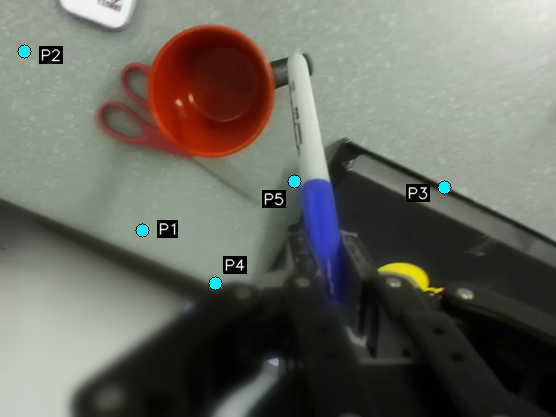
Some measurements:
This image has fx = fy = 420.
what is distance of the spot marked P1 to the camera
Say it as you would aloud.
four hundred twenty-three millimetres
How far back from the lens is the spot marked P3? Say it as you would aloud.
three hundred eighty-seven millimetres
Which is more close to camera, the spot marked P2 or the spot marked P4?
the spot marked P2
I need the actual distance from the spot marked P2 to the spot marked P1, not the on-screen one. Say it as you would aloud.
one hundred ninety-five millimetres
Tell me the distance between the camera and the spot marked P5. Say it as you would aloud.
four hundred three millimetres
